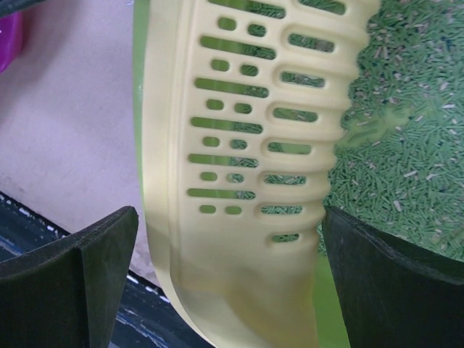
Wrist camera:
How far across, left or right, is the grille seen at [245, 123] from the jaws?
I need to move sideways to line up with the grille seen at [245, 123], and the move is 6 millimetres to the right.
